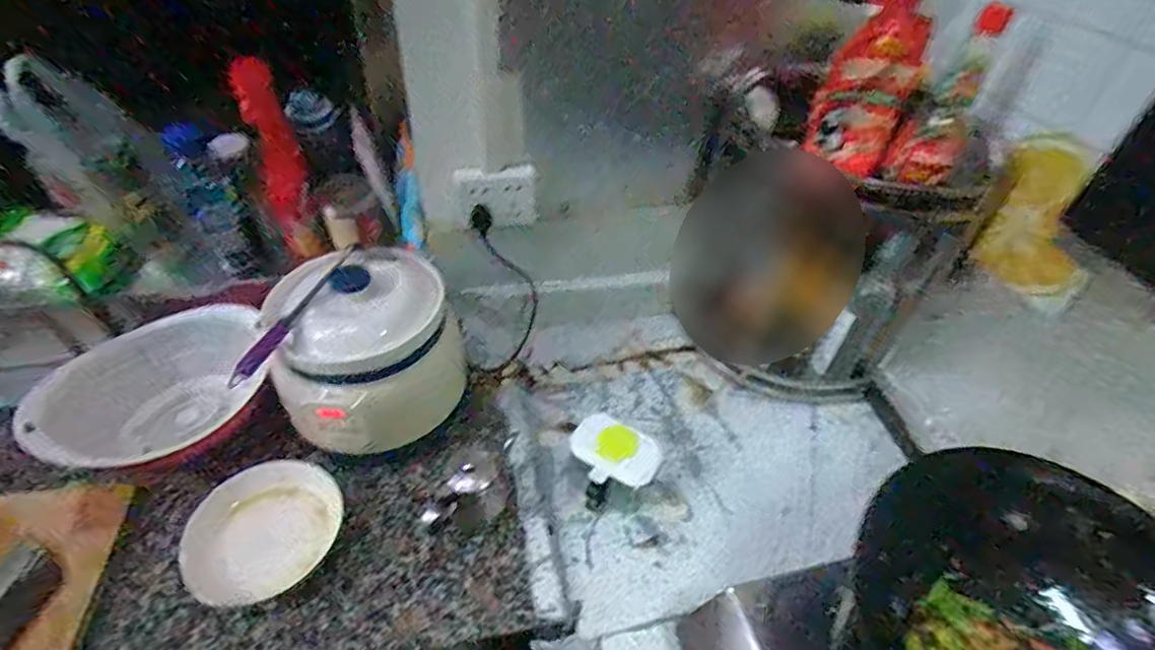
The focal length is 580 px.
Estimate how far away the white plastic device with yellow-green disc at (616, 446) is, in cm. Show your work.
Opposite edges: (571, 433), (655, 476)
True size: about 12.2 cm
Apparent size = sqrt((655 - 571)^2 + (476 - 433)^2) = 94 px
Distance from the camera = focal length * true size / apparent size = 580 * 12.2 / 94 = 75.3 cm
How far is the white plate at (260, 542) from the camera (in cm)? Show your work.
Opposite edges: (182, 533), (338, 533)
True size: about 18.9 cm
Apparent size = 338 - 182 = 156 px
Distance from the camera = focal length * true size / apparent size = 580 * 18.9 / 156 = 70.3 cm
